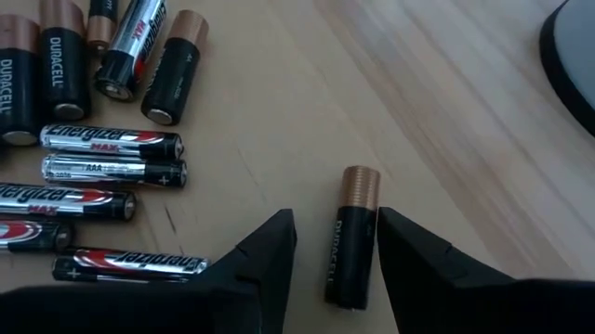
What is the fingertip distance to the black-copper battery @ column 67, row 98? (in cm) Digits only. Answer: 10
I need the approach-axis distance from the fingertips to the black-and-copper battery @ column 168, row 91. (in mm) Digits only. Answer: 18
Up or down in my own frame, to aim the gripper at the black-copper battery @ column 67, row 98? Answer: up
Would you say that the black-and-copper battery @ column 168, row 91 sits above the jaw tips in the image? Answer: yes
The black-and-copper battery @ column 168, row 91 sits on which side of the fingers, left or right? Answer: left
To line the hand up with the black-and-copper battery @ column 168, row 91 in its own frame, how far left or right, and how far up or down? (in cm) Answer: left 6 and up 4
